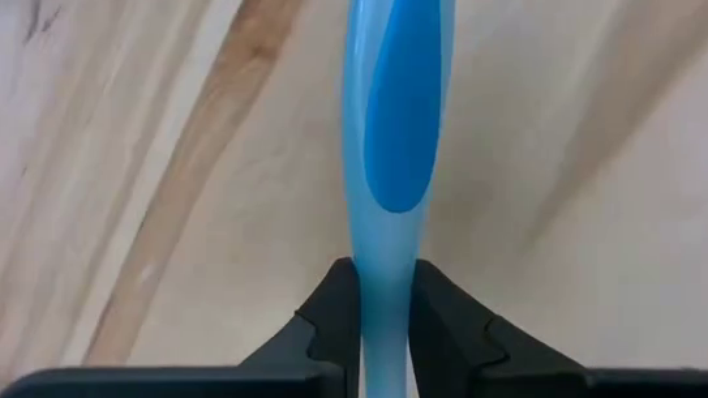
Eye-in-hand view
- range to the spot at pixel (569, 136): 12 cm
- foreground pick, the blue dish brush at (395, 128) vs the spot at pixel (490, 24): the blue dish brush at (395, 128)
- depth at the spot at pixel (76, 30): 12 cm
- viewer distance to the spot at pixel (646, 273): 13 cm
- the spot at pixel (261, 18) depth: 12 cm
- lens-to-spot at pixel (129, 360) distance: 13 cm
